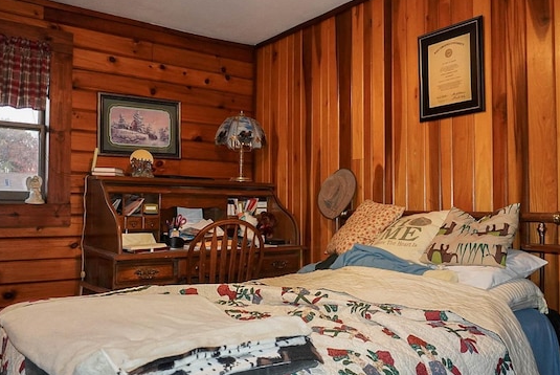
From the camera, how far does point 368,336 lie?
1297 mm

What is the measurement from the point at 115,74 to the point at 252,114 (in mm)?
1153

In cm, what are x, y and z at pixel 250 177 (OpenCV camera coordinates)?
(-25, -8, 403)

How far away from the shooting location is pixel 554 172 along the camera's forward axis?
212cm

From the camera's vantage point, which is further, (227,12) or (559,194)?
(227,12)

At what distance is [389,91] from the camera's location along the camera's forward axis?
289 centimetres

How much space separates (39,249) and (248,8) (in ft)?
6.83

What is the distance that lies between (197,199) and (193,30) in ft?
4.45

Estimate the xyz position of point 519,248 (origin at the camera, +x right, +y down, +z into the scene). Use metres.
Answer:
(1.10, 0.28, 2.20)

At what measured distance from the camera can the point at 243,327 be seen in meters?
1.03

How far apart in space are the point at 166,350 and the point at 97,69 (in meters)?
2.87

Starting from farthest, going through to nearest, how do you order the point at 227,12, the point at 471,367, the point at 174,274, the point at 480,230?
1. the point at 227,12
2. the point at 174,274
3. the point at 480,230
4. the point at 471,367

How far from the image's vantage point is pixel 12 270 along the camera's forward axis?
9.77 feet

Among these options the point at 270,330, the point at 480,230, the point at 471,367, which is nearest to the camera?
the point at 270,330

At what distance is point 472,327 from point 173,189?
7.01 ft

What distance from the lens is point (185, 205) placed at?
10.5ft

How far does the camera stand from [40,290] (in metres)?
3.07

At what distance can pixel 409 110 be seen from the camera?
2.77 metres

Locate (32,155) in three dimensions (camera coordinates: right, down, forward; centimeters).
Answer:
(-161, -21, 314)

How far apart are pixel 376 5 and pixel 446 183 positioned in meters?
1.22

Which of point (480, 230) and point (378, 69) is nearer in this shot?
point (480, 230)

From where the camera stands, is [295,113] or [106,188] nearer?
[106,188]

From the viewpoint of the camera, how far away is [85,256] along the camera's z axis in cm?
314
